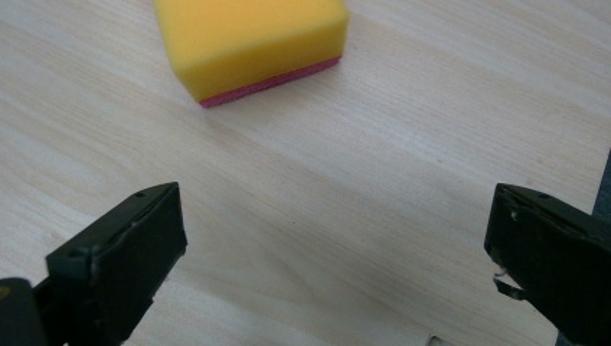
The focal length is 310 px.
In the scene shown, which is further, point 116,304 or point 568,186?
point 568,186

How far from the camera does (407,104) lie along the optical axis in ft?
0.466

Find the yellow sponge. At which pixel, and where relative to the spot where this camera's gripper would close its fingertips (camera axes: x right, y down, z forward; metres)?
[252,43], offset (-0.028, -0.053, 0.001)

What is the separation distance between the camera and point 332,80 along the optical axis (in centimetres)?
14.5

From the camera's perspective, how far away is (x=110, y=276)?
0.197 ft

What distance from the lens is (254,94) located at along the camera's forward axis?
0.470 ft

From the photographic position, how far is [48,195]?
13.3 centimetres

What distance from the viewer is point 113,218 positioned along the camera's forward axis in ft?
0.227

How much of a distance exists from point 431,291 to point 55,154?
17.0 cm

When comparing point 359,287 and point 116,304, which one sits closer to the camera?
point 116,304

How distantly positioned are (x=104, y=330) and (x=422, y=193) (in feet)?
0.383

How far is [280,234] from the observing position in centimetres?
12.9

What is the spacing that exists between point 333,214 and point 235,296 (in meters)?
0.051

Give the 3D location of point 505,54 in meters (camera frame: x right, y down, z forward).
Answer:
(0.095, -0.056, 0.148)

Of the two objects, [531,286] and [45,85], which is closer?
[531,286]

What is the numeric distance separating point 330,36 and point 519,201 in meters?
0.086

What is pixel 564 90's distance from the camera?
0.143 meters

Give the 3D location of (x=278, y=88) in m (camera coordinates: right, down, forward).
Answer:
(-0.012, -0.039, 0.144)
